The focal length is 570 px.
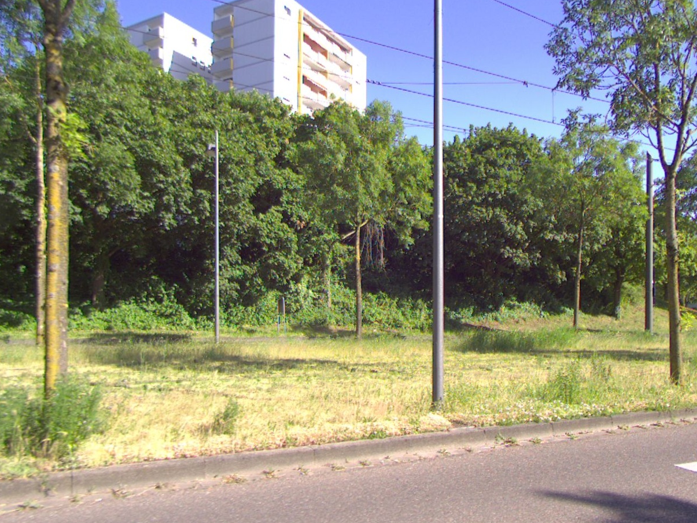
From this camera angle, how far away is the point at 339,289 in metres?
34.0

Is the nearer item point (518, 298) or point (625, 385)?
point (625, 385)

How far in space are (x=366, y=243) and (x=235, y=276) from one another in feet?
33.9

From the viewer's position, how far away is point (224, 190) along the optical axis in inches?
1087

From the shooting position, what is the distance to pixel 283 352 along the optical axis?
13.7m

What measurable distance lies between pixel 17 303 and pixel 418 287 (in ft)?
74.5

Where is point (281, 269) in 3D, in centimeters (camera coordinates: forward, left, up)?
(2820, 332, -42)

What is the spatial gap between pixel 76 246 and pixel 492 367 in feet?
82.4

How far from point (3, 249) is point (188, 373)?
24.9 meters

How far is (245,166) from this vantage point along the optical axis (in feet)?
80.0

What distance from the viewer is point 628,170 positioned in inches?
879

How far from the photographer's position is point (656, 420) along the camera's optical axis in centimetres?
695

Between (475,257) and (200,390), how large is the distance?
1305 inches

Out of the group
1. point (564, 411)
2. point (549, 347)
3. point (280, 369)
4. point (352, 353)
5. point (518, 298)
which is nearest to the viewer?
point (564, 411)

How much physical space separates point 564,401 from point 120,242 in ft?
93.6

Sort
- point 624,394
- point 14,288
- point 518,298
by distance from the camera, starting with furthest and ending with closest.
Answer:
point 518,298
point 14,288
point 624,394

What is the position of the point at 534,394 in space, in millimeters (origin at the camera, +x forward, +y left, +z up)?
(7075, -2338, -1609)

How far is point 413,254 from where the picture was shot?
141ft

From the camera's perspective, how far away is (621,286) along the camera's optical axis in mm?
48671

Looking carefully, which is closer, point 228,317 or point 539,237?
point 228,317

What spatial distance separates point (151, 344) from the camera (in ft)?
45.5

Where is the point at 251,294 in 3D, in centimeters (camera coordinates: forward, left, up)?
(2911, 498, -166)

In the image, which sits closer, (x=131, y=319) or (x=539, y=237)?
(x=131, y=319)
